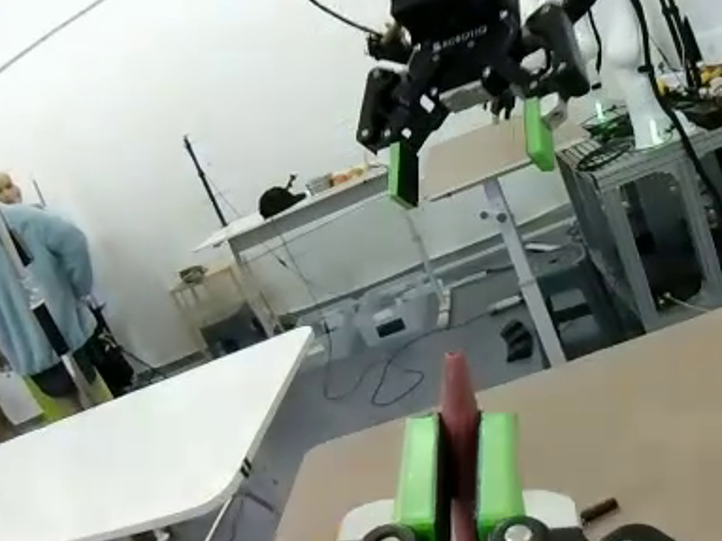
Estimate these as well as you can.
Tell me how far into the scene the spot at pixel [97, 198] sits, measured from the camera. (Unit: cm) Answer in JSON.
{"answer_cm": 447.0}
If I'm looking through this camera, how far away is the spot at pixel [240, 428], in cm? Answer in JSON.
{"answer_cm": 105.4}
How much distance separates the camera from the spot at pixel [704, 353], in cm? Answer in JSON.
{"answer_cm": 69.0}
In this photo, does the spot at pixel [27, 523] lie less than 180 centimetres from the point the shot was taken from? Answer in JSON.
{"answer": true}
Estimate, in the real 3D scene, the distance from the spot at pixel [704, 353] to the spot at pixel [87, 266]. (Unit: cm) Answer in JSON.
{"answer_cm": 237.8}
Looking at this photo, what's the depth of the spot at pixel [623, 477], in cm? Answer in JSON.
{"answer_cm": 57.0}
